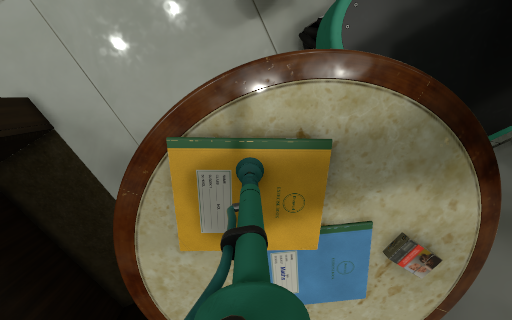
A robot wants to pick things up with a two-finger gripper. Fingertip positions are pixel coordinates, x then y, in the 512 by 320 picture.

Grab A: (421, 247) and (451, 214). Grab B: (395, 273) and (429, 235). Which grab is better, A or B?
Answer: B

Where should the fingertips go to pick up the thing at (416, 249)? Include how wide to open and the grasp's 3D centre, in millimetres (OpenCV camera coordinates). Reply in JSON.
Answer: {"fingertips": [[395, 267], [426, 238]], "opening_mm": 65, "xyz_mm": [243, 147, 313]}

